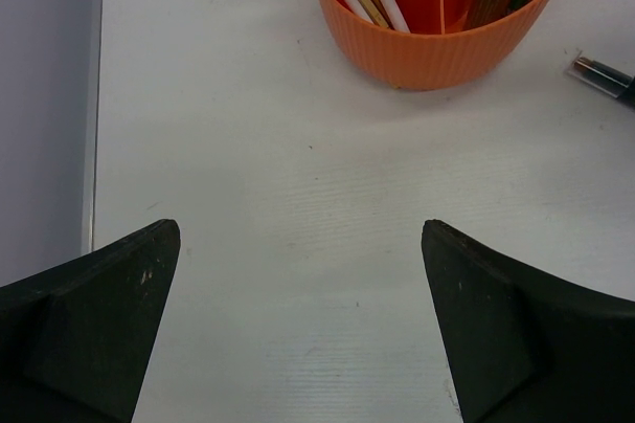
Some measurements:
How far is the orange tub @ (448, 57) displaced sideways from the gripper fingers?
Right 8.0 centimetres
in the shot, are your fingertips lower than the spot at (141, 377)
No
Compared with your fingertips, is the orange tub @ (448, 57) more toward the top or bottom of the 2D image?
Top
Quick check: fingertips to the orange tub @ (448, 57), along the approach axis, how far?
11.5 centimetres
